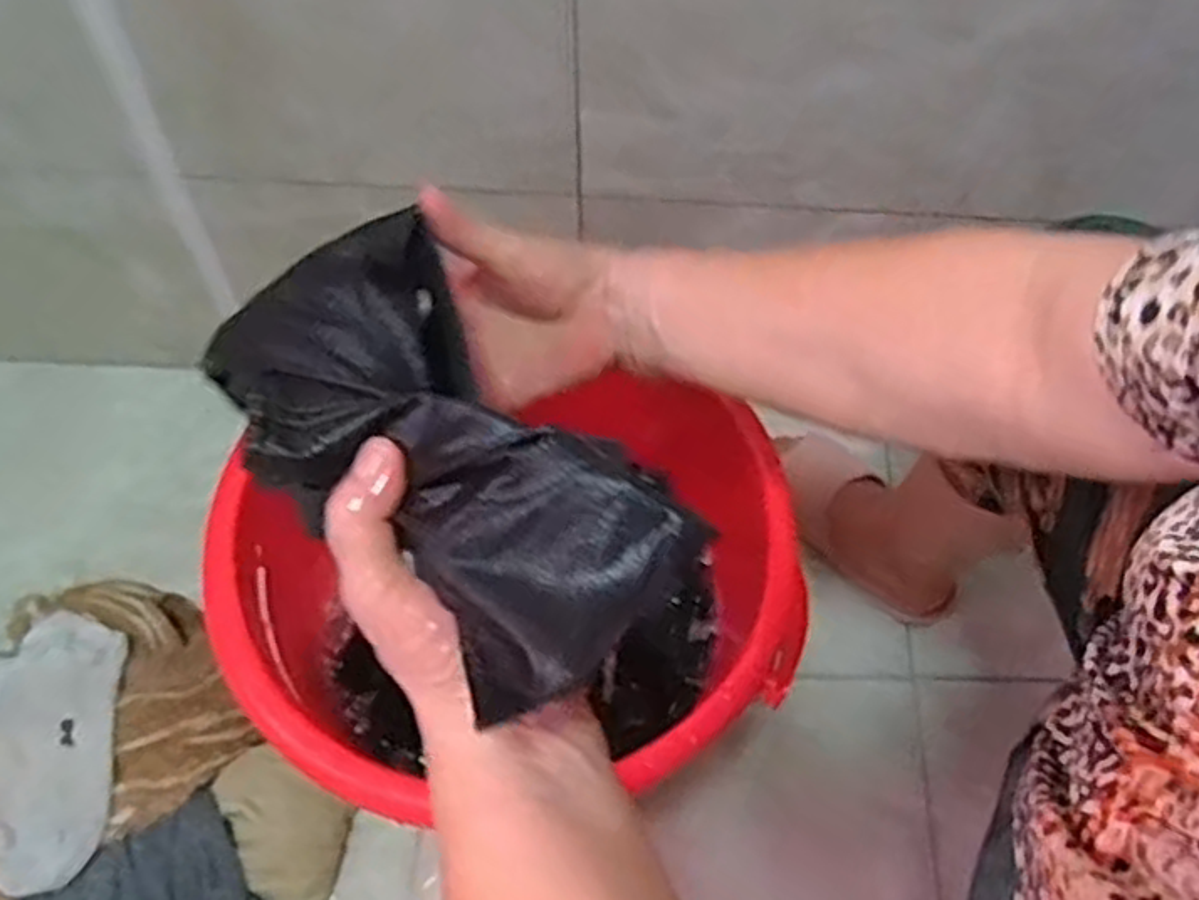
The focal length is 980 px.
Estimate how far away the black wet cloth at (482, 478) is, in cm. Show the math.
Edges: (275, 280), (618, 653)
True size ~ 19.0 cm
Size in the image = sqrt((618 - 275)**2 + (653 - 280)**2) = 507 px
Distance = focal length * true size / size in the image = 980 * 19.0 / 507 = 36.7 cm
